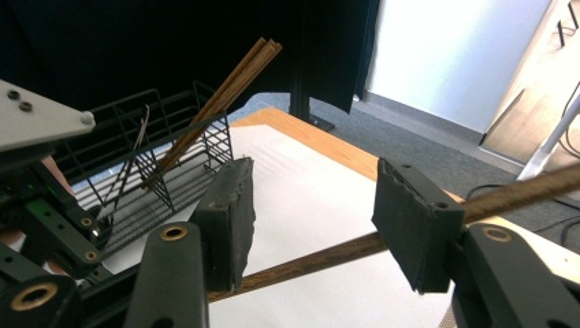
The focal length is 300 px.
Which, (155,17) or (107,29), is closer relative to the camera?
(107,29)

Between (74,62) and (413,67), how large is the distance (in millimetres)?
1592

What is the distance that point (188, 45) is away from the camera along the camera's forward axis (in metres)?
1.168

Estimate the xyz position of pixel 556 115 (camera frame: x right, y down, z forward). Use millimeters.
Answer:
(1681, -298, 1857)

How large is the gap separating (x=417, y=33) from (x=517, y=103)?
0.984m

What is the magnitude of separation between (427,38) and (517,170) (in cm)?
80.5

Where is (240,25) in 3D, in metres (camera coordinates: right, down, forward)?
(-0.211, -0.594, 1.278)

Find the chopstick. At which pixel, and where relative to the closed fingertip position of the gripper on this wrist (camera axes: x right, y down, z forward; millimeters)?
[322,258], offset (5, 34, 14)

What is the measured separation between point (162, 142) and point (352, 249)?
0.247 metres

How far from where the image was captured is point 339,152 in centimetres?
53.1

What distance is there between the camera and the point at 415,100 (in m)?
1.766

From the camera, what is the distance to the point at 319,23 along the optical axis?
1.360 meters

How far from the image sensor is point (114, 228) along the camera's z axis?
36.2 centimetres

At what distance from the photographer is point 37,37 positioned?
33.52 inches

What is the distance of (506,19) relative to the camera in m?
1.287

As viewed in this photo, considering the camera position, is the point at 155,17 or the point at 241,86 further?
the point at 155,17

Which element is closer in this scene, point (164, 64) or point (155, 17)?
point (155, 17)

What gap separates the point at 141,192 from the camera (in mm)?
415

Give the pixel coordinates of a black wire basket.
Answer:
(157,178)
